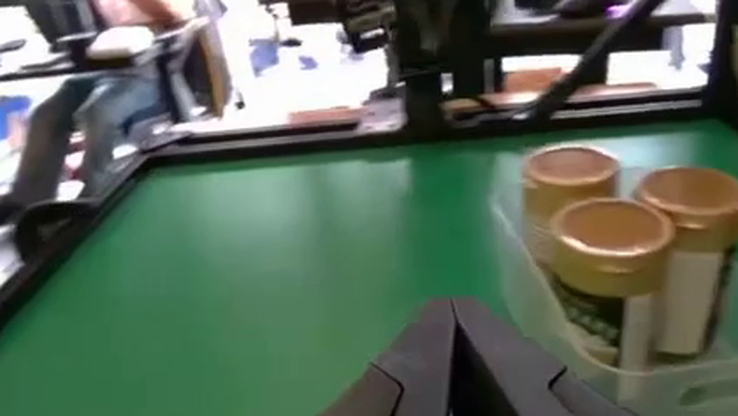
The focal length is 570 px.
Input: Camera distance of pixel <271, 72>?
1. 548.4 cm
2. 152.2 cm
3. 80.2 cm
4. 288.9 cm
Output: 4.
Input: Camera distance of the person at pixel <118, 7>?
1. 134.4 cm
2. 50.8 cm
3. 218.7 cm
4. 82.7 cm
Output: 3.
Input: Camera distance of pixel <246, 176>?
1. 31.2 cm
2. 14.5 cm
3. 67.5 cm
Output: 3.
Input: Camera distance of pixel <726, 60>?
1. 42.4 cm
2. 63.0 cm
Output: 2.
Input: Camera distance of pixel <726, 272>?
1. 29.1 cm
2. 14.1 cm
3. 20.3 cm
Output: 1.
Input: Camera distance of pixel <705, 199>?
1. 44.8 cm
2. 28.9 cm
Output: 2.
